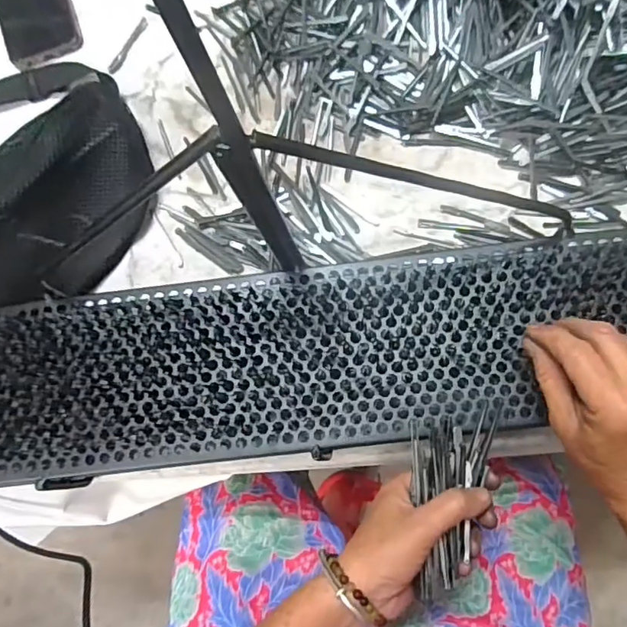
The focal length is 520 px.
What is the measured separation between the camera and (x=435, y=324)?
38.4 centimetres

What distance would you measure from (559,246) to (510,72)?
8.19 inches

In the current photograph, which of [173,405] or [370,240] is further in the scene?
[370,240]

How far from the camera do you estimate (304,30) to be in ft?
1.80

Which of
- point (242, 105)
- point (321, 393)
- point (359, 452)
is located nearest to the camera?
point (321, 393)

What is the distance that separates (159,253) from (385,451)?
0.28 metres

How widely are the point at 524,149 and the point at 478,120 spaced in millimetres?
52

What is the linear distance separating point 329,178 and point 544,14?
0.809 feet

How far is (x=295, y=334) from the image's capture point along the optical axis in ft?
1.33

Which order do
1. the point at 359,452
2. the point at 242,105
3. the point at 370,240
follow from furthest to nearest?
the point at 242,105, the point at 370,240, the point at 359,452

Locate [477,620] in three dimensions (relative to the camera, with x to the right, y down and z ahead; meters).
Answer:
(0.142, 0.265, 0.415)

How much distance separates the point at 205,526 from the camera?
49.6cm

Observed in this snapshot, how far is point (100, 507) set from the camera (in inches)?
20.52

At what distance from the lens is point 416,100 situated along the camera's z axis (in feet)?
1.68

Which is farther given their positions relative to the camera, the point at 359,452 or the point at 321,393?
the point at 359,452

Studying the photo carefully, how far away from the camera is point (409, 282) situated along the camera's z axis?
396 millimetres

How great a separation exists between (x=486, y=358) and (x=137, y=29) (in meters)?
0.49

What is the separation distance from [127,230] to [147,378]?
0.567ft

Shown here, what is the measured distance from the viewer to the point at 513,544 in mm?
443

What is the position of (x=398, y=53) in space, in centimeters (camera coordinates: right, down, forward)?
(8.6, -25.4, 53.0)

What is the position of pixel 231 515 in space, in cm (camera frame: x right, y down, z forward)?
(-7.7, 19.4, 49.4)

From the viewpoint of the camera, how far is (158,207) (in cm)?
53.1

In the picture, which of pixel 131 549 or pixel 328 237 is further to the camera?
pixel 131 549
